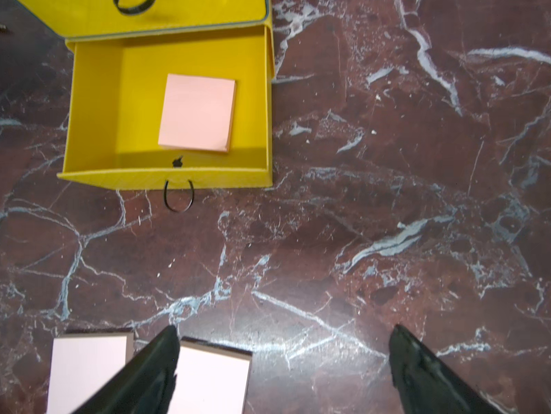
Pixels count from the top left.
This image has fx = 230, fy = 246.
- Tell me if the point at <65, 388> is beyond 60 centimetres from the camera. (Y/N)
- N
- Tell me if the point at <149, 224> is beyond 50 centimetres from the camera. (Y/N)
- N
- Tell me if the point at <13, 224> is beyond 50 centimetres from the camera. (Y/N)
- N
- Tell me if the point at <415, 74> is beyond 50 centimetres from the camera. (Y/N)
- N
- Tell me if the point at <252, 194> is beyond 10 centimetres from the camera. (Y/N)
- Y
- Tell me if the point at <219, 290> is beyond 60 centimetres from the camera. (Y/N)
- N
